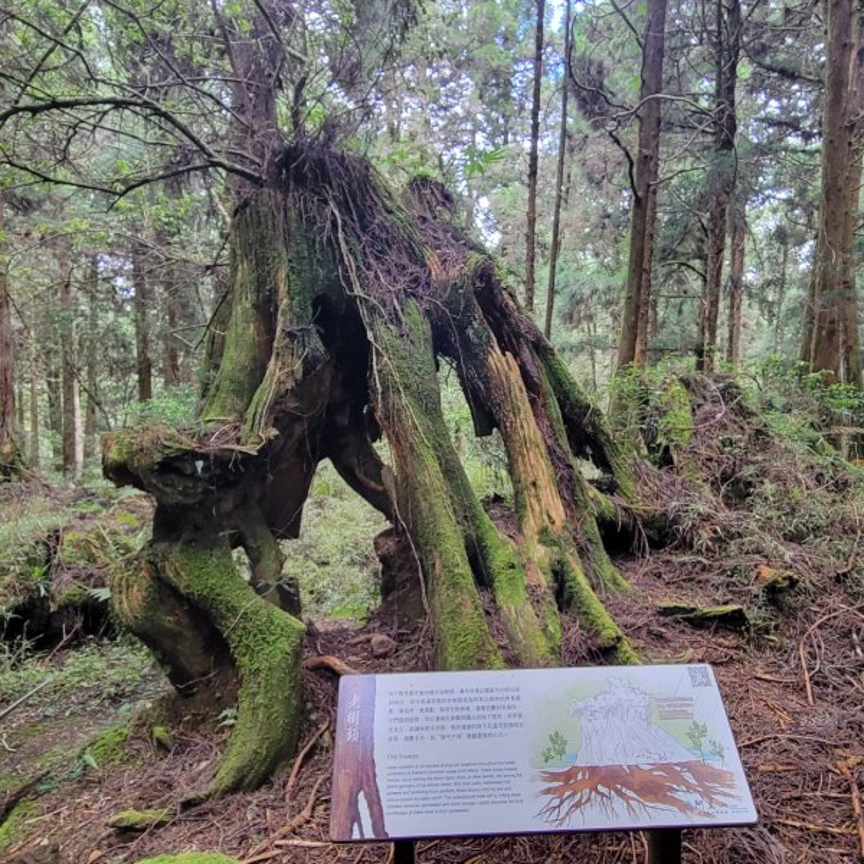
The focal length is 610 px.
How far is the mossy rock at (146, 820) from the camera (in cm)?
294.2
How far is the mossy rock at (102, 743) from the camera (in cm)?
382.4
